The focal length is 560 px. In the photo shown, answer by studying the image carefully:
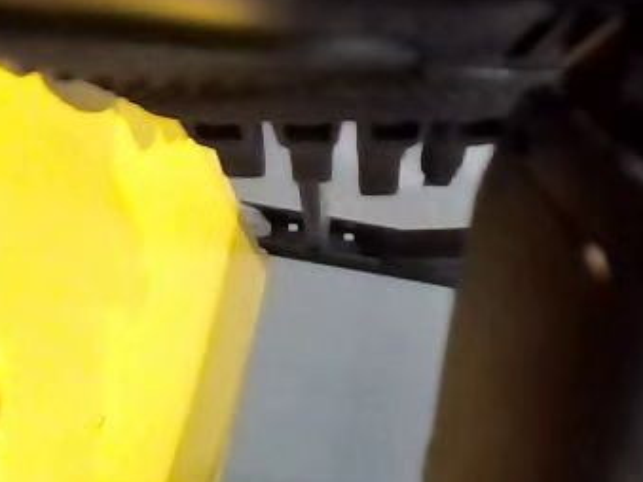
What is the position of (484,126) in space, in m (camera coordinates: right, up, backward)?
(0.032, 0.022, -0.109)

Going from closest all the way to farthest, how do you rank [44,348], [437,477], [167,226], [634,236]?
[634,236], [437,477], [44,348], [167,226]

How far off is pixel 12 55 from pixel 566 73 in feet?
0.182

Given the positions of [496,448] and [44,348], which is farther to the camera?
[44,348]

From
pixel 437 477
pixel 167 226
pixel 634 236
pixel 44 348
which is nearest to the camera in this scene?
pixel 634 236

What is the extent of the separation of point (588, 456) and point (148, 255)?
23.2 centimetres

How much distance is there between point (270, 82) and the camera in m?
0.062

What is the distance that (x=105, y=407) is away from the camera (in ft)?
0.788

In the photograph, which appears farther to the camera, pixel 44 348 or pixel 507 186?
pixel 44 348

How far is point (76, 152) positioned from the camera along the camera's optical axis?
18.8cm

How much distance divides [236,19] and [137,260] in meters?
0.213

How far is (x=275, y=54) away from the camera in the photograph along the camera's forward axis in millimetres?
55

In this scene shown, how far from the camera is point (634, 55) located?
5.1cm

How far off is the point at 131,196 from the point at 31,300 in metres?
0.071

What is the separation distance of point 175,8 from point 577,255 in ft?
0.138

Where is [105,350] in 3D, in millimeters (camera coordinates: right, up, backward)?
(-84, -43, -230)

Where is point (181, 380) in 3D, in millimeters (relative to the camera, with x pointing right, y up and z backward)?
(-81, -81, -337)

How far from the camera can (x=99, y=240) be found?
0.697 feet

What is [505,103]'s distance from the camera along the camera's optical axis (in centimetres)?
6.8

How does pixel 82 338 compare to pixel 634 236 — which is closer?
pixel 634 236

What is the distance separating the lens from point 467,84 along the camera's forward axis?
0.062 metres

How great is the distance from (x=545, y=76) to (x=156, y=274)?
0.239 meters

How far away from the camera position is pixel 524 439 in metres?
0.060
